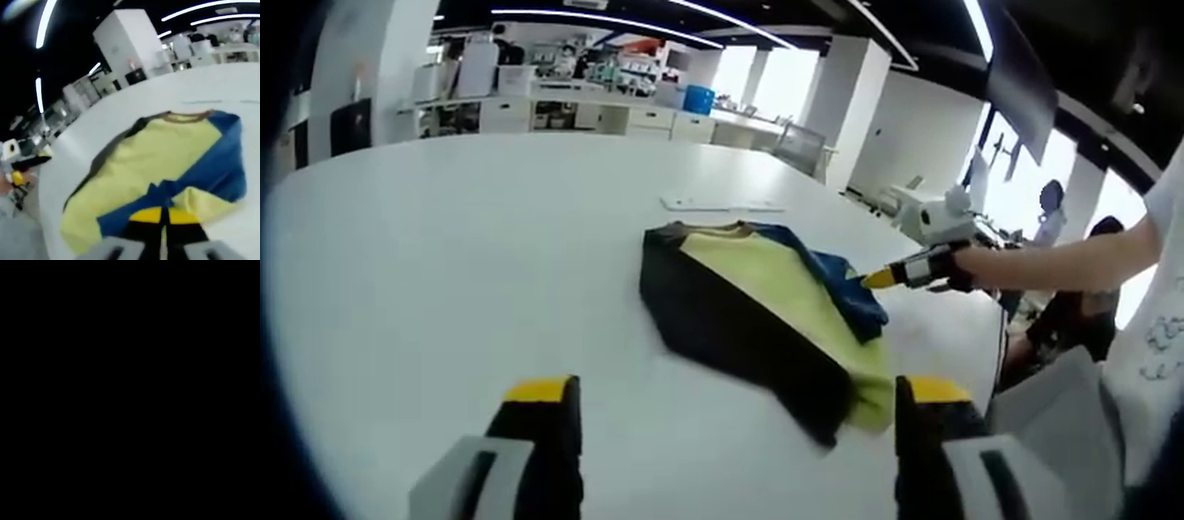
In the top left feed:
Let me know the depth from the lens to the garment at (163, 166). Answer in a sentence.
Measured from the camera, the garment at (163, 166) is 20.2 centimetres away.
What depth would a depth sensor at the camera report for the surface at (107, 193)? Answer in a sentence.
The z-distance from the camera to the surface at (107, 193) is 21.1 centimetres.
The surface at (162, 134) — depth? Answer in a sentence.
From the viewpoint of this photo, the surface at (162, 134) is 27.4 centimetres away.
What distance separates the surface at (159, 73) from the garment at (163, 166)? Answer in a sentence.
The distance of the surface at (159, 73) from the garment at (163, 166) is about 291.4 centimetres.
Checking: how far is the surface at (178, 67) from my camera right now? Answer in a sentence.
From the lens, the surface at (178, 67) is about 283.2 centimetres away.
